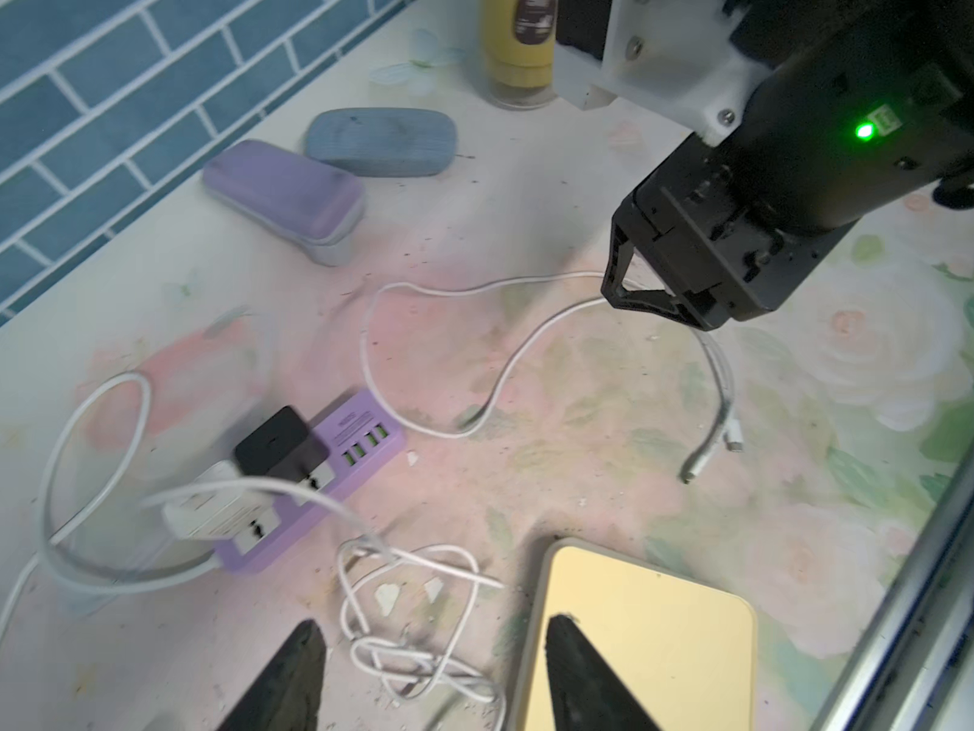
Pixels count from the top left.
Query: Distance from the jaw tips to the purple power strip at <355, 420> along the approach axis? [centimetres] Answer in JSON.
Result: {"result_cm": 21}
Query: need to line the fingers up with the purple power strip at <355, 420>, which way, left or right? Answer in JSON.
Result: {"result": "left"}
